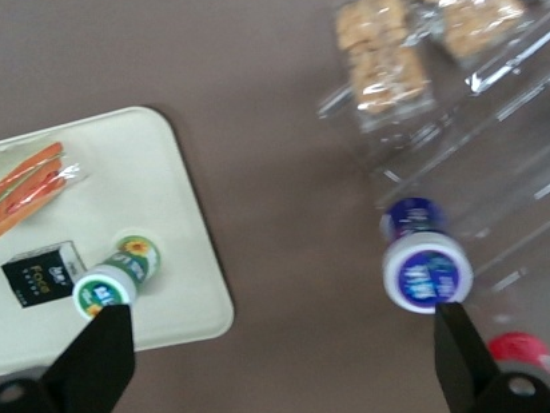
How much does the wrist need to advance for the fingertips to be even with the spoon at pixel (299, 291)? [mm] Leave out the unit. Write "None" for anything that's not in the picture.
None

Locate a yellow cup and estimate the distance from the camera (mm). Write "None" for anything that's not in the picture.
None

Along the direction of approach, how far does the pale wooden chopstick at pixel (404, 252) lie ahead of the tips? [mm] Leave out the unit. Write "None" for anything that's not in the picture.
None

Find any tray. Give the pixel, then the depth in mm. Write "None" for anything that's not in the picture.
(170, 185), 528 mm

